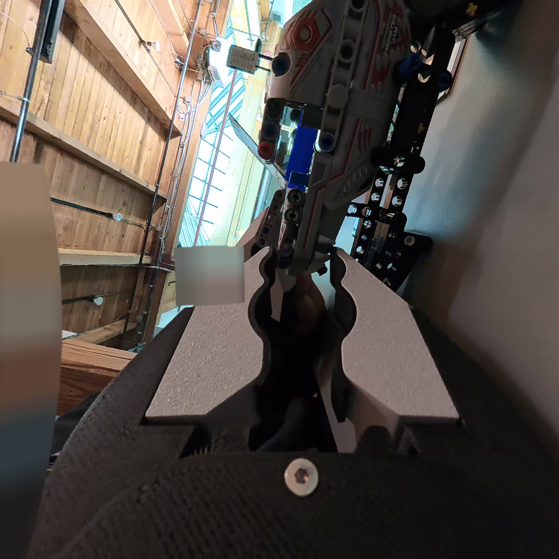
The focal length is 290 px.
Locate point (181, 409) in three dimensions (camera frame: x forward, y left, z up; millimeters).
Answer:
(66, 21, -29)

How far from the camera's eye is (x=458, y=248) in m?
0.11

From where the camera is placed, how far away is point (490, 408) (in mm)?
61

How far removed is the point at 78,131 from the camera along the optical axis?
3.57 meters

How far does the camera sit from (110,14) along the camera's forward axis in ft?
11.63

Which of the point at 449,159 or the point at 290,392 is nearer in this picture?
the point at 449,159

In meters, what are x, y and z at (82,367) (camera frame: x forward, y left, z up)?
(0.929, 0.589, -0.265)

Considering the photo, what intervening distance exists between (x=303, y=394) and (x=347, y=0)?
30.7 cm

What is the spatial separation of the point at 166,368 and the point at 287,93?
10.6 cm

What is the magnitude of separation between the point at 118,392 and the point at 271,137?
0.348ft

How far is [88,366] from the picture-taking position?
3.067 ft

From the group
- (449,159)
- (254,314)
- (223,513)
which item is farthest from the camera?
(449,159)

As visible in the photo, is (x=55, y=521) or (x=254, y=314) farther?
(x=254, y=314)

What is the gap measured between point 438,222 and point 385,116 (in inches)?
2.19

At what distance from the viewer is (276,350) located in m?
0.29

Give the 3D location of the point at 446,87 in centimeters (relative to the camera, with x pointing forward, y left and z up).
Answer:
(10.8, -6.6, 7.6)

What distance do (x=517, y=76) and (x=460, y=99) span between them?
0.138ft

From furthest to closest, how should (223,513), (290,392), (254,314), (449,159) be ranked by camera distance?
(290,392), (449,159), (254,314), (223,513)

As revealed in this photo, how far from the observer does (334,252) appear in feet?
0.41

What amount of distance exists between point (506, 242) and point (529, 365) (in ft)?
0.13

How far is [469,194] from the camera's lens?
114 millimetres

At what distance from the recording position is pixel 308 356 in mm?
329
